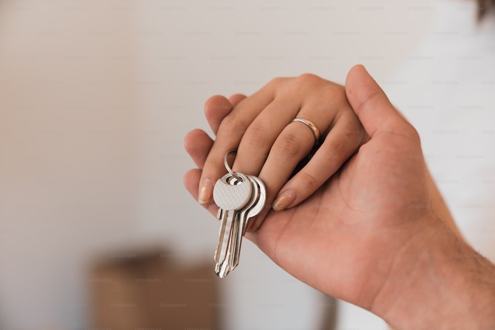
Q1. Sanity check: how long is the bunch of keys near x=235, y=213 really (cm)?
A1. Probably 7.4 centimeters.

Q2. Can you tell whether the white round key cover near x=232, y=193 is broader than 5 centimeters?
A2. Nope

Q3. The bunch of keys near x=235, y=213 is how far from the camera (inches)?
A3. 12.4 inches or so.

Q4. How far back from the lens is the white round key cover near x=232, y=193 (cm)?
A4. The white round key cover near x=232, y=193 sits about 31.4 centimeters away.

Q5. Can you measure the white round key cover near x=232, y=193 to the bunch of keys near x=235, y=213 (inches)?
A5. I get 0.5 inches.

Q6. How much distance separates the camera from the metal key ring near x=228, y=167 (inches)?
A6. It's about 12.8 inches away.

